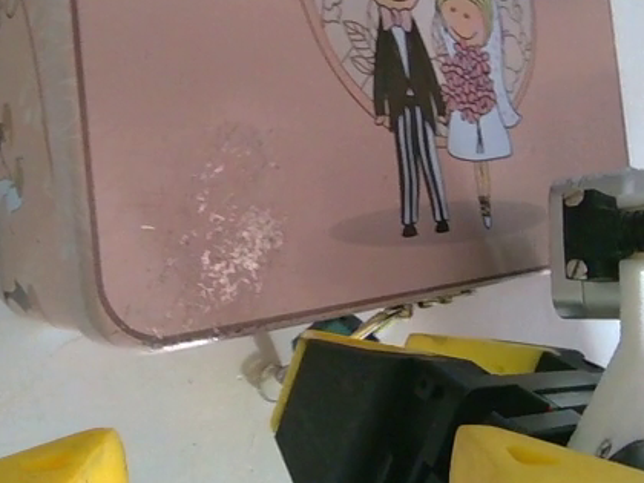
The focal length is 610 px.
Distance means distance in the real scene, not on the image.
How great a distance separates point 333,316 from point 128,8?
0.090m

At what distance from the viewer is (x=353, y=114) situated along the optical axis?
0.555 feet

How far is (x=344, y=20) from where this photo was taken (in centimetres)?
16.9

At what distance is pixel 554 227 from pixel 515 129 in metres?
0.063

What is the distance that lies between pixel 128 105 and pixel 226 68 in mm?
28

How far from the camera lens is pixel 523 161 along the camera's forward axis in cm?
22.0

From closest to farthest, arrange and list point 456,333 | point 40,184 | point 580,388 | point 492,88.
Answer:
point 40,184
point 580,388
point 492,88
point 456,333

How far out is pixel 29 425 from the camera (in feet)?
0.609

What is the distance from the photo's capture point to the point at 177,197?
133 mm

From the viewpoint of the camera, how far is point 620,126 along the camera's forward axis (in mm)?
270

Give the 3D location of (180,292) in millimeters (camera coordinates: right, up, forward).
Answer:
(-32, -11, 132)

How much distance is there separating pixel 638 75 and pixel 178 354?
17.51 inches

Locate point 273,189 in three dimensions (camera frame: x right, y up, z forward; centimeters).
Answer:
(-1.2, 1.3, 15.1)

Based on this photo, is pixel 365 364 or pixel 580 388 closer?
pixel 365 364

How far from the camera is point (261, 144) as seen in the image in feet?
0.489

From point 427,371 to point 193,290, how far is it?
0.066 metres

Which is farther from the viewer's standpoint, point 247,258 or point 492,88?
point 492,88

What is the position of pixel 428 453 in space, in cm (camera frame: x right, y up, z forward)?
(2.6, -5.3, 15.4)

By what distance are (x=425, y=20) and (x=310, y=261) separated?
89 millimetres

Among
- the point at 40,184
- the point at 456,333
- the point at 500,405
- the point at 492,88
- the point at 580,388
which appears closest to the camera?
the point at 40,184

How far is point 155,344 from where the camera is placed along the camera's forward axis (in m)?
0.128

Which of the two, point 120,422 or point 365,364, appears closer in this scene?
point 365,364

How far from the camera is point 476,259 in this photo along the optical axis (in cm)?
20.0
